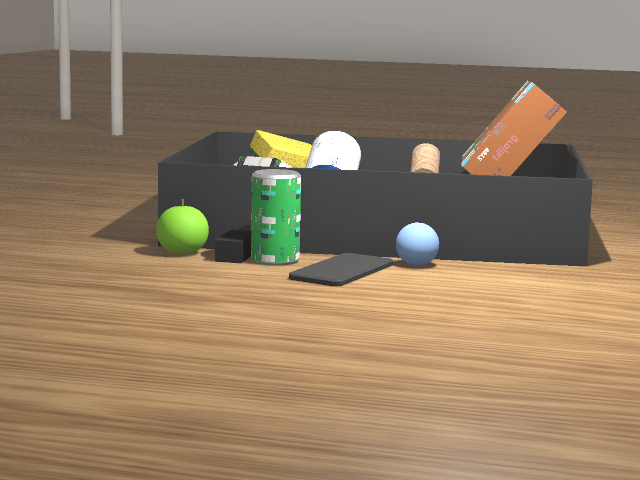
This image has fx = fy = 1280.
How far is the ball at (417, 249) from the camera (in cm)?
170.7
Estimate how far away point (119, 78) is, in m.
3.084
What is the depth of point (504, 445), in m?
1.054
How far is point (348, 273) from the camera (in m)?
1.634
